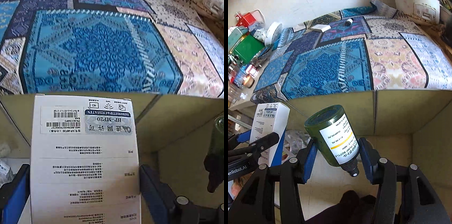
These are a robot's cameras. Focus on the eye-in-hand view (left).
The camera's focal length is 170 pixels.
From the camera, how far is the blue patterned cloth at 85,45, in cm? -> 23.8 cm.
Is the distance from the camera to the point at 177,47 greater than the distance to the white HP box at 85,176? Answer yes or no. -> Yes.
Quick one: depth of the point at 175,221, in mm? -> 63 mm.
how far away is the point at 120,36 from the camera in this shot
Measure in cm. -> 26.8 cm.
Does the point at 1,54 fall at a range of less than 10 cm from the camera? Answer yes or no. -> No.
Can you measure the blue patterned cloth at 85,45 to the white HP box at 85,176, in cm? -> 20.3 cm.
